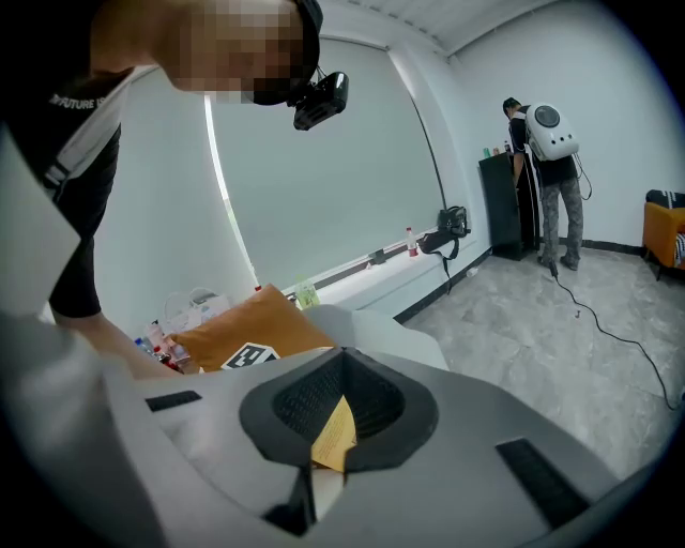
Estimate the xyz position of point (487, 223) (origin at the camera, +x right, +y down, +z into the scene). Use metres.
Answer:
(1.494, -0.482, 1.343)

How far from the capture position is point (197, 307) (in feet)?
2.211

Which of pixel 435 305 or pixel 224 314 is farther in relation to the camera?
pixel 435 305

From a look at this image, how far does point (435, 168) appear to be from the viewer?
4.018 ft

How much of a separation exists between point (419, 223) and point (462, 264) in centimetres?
52.1

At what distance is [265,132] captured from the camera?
0.695m

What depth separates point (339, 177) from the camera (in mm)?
907

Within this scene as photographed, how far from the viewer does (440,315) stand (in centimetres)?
96.8

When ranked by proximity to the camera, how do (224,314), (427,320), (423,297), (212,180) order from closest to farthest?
(224,314)
(212,180)
(427,320)
(423,297)

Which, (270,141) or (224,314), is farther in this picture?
(270,141)

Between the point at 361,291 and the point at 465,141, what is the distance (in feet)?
5.537

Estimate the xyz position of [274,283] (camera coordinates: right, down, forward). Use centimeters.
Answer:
(-38.4, 7.6, 83.7)

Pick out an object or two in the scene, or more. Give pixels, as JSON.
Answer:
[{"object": "person", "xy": [547, 160]}]

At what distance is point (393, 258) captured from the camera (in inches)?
46.29

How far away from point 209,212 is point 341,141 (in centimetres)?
89.4

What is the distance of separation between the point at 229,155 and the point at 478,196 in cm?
199.6

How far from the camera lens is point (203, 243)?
0.724 meters

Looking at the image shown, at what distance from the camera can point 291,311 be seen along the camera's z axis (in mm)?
503
